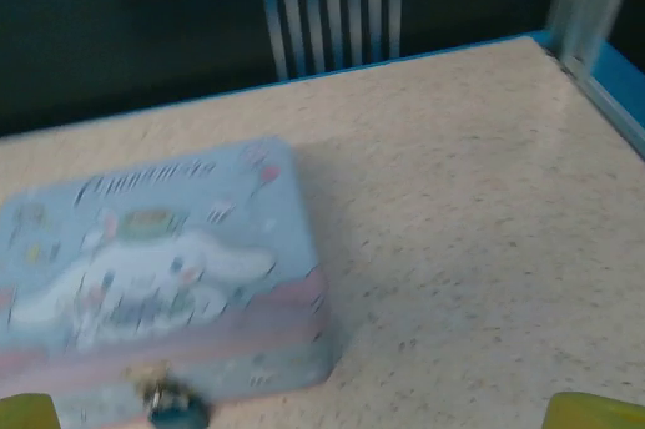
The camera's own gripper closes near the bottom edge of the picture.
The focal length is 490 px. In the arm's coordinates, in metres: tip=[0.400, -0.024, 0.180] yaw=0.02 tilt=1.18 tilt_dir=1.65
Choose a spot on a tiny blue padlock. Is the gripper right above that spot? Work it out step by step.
Tiny blue padlock: pixel (176, 413)
Where the gripper would land: below the image
Offset right in the image: about -0.080 m
Offset up in the image: about 0.058 m
Image right, in the arm's axes = (cos(yaw), sin(yaw)) = (cos(0.02), sin(0.02)) = (1.000, 0.020)
Image up, in the arm's axes = (-sin(yaw), cos(yaw)) = (-0.020, 1.000)
Move = offset right * image right + offset up * image up = -0.080 * (1.000, 0.020) + 0.058 * (-0.020, 1.000) = (-0.081, 0.056) m
New position = tip + move = (0.400, -0.024) + (-0.081, 0.056) = (0.319, 0.032) m
Length of the move = sqrt((-0.081)^2 + 0.056^2) = 0.098 m
Lined up (within 0.02 m)? 0.098 >= 0.02, so no
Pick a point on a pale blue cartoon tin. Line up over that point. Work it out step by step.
Pale blue cartoon tin: pixel (141, 268)
Where the gripper would land: below the image
Offset right in the image: about -0.089 m
Offset up in the image: about 0.112 m
Image right, in the arm's axes = (cos(yaw), sin(yaw)) = (cos(0.02), sin(0.02)) = (1.000, 0.020)
Image up, in the arm's axes = (-sin(yaw), cos(yaw)) = (-0.020, 1.000)
Move = offset right * image right + offset up * image up = -0.089 * (1.000, 0.020) + 0.112 * (-0.020, 1.000) = (-0.091, 0.110) m
New position = tip + move = (0.400, -0.024) + (-0.091, 0.110) = (0.309, 0.086) m
Length of the move = sqrt((-0.091)^2 + 0.110^2) = 0.143 m
Lined up before the move (within 0.02 m)? 0.143 >= 0.02, so no
